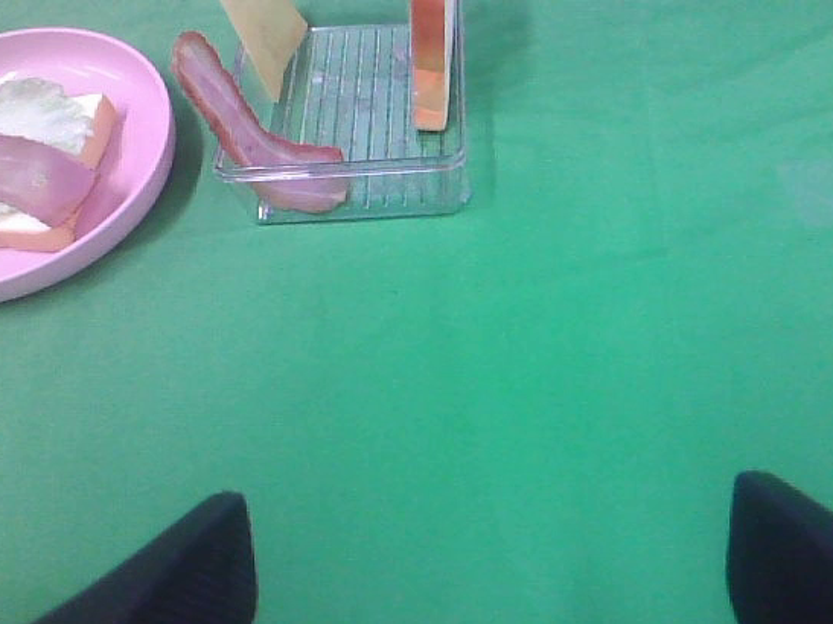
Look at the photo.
The gap between the jaw tips and the bacon strip near (206, 79) is about 33.3 centimetres.
In the eye-in-hand camera, the up/down gap between the gripper's aim and the yellow cheese slice near (270, 26) is 8.2 centimetres up.
The off-center distance of the yellow cheese slice near (270, 26) from the gripper centerline is 11.8 centimetres left.
